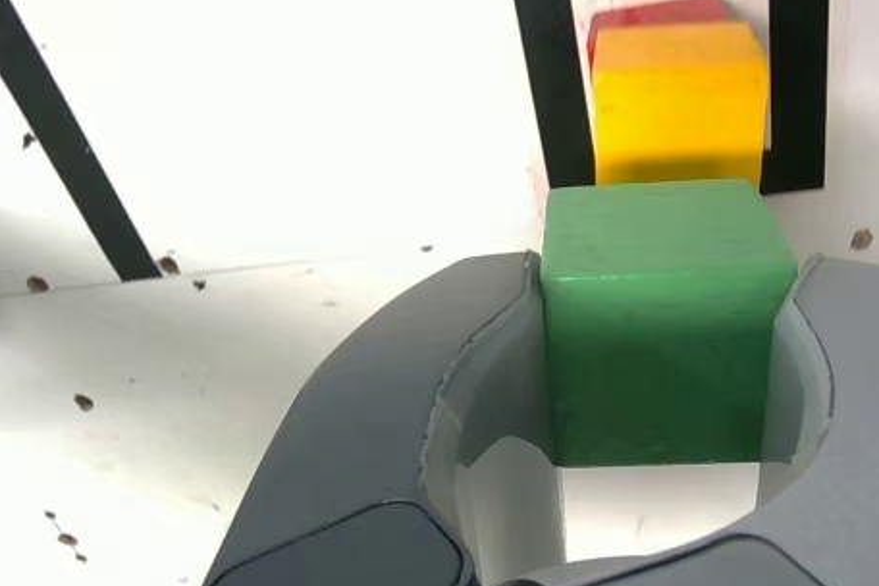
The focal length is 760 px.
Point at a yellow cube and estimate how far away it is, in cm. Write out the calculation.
Location: (681, 89)
Edges: (594, 103), (768, 103)
Apparent size = 768 - 594 = 174 px
True size ~ 3.9 cm
Depth = focal length * true size / apparent size = 760 * 3.9 / 174 = 17.0 cm
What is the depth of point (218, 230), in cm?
30.0
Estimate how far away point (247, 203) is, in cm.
29.2
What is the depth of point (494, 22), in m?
0.245
